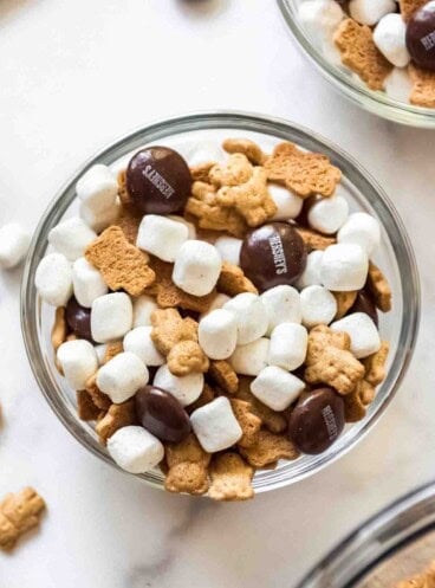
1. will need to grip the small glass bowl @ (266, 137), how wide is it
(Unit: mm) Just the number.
126
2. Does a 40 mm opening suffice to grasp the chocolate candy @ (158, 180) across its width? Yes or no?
Yes
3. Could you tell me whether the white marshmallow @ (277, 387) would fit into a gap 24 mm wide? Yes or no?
Yes
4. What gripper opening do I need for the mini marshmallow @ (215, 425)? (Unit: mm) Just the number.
14
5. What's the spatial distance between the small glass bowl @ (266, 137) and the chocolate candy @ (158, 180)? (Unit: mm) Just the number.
63
